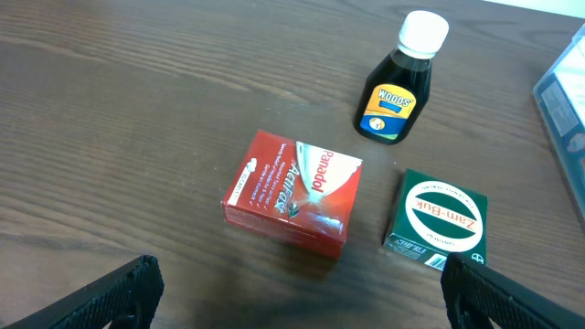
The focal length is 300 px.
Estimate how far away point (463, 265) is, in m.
0.078
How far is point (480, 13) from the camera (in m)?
0.470
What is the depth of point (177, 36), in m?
0.358
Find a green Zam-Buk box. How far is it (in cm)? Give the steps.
Position in the image: (437, 227)
Opposite edges: (394, 209), (486, 241)
Span in pixels = √((486 − 394)² + (241 − 209)²) = 97 px
Real span ≈ 6.5 cm
Depth = focal length × real span ÷ span in pixels = 300 × 6.5 ÷ 97 = 20.1 cm
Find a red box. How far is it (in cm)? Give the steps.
Position in the image: (289, 197)
Opposite edges: (238, 172), (350, 210)
Span in pixels = √((350 − 238)² + (210 − 172)²) = 118 px
Real span ≈ 8.3 cm
Depth = focal length × real span ÷ span in pixels = 300 × 8.3 ÷ 118 = 21.1 cm
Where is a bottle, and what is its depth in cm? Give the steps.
Position in the image: (395, 95)
Opposite edges: (380, 65), (429, 89)
Span in pixels = √((429 − 380)² + (89 − 65)²) = 55 px
Real span ≈ 4.3 cm
Depth = focal length × real span ÷ span in pixels = 300 × 4.3 ÷ 55 = 23.5 cm
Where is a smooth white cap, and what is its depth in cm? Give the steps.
Position in the image: (425, 26)
Opposite edges: (403, 24), (441, 44)
Span in pixels = √((441 − 403)² + (44 − 24)²) = 43 px
Real span ≈ 3.0 cm
Depth = focal length × real span ÷ span in pixels = 300 × 3.0 ÷ 43 = 20.9 cm
